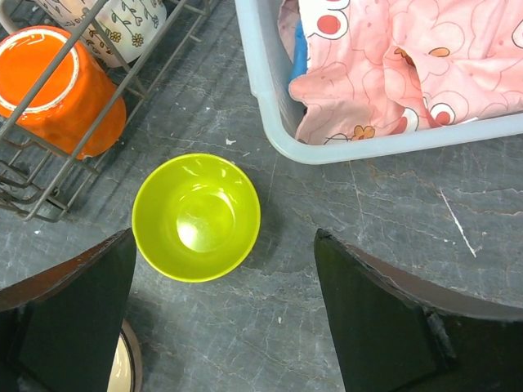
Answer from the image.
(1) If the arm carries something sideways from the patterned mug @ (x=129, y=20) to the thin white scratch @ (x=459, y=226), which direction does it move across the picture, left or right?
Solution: right
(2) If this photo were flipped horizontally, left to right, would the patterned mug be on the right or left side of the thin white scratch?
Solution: right
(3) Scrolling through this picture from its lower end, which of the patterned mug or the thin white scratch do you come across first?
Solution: the thin white scratch
